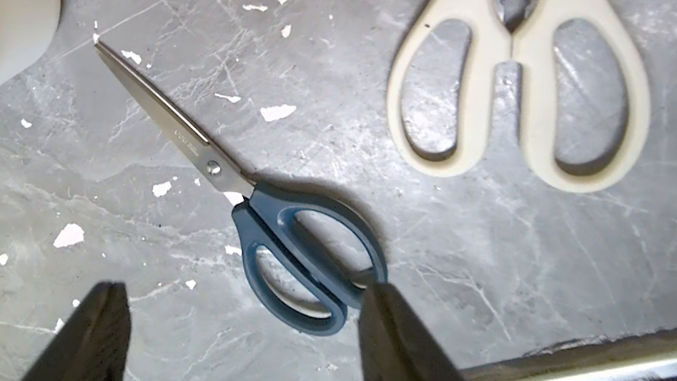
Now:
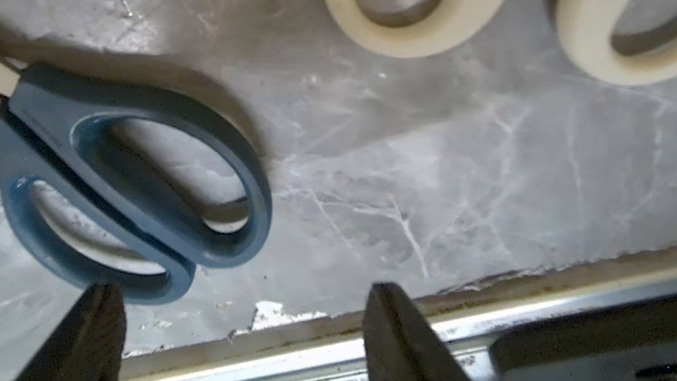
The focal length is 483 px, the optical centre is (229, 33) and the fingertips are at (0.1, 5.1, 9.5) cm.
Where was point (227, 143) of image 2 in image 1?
[357, 226]
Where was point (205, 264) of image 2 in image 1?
[352, 308]
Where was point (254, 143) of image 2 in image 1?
[373, 229]
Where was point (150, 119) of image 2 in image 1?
[316, 211]
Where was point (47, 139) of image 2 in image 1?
[266, 221]
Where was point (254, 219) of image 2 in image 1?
[378, 277]
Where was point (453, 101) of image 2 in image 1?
[485, 204]
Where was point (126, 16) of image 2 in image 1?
[302, 158]
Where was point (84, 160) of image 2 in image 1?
[285, 234]
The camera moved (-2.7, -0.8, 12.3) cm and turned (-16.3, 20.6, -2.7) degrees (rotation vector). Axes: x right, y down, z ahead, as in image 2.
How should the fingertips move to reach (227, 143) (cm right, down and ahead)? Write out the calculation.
Same point in image 1: (357, 226)
Lens distortion: small, but non-square pixels can throw off triangulation
Depth ≈ 11.5 cm
Right of the camera ≈ 0.0 cm
Down from the camera ≈ 2.4 cm
Offset = (right, down, depth) - fingertips = (0.0, 2.4, 11.5) - (0.1, 5.1, 9.5) = (-0.1, -2.7, 2.0) cm
Is that point where the fingertips would close? no
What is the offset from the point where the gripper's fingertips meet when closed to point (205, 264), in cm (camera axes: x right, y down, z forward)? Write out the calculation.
Same point in image 1: (352, 308)
Lens distortion: small, but non-square pixels can throw off triangulation
Depth ≈ 13.3 cm
Right of the camera ≈ -0.7 cm
Down from the camera ≈ 5.9 cm
Offset = (right, down, depth) - fingertips = (-0.7, 5.9, 13.3) - (0.1, 5.1, 9.5) = (-0.8, 0.8, 3.8) cm
Is that point where the fingertips would close? no
